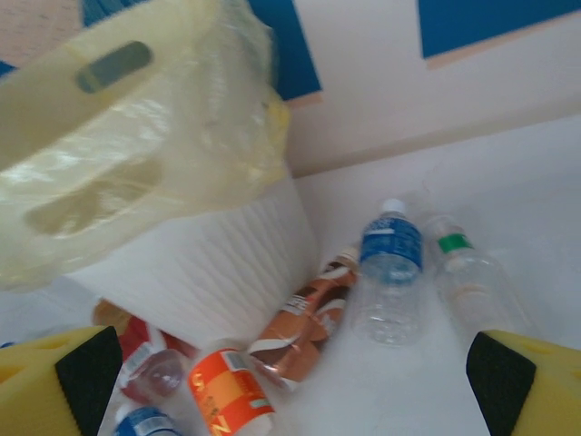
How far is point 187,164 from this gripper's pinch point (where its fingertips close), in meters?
0.149

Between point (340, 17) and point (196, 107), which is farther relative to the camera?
point (340, 17)

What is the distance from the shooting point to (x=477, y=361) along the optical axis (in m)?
0.090

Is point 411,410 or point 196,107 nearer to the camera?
point 196,107

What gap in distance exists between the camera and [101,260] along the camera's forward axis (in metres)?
0.241

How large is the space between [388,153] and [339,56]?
0.164m

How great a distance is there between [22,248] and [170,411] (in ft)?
0.858

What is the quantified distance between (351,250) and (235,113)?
23.6cm

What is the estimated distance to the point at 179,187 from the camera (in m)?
0.219

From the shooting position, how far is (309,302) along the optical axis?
35.2 cm

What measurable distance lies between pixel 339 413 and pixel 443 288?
16.0 centimetres

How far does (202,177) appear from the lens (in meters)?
0.221

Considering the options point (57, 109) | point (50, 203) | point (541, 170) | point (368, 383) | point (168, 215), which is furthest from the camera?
point (541, 170)

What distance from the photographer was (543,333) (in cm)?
31.1

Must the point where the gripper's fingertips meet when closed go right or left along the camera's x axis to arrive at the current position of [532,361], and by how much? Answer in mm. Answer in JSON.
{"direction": "right", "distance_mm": 48}

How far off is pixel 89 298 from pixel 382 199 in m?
0.470

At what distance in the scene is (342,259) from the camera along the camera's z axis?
39.5 centimetres

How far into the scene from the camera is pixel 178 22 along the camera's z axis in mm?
348

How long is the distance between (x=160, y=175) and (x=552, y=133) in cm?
47.6

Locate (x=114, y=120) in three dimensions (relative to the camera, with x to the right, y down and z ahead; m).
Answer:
(-0.091, -0.051, 0.185)

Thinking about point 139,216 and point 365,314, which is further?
point 365,314

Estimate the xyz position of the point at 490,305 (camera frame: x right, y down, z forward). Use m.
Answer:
(0.195, 0.085, 0.342)

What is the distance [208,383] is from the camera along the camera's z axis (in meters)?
0.326

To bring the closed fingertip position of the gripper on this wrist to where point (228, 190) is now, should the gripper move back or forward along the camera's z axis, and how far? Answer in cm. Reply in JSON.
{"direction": "forward", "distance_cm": 13.9}

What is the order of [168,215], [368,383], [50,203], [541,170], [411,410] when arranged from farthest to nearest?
[541,170] > [368,383] > [411,410] > [168,215] > [50,203]

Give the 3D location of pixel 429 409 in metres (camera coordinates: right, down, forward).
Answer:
(0.122, 0.165, 0.305)

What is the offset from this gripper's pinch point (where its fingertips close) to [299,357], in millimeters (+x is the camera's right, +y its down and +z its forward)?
(8, 94, 232)
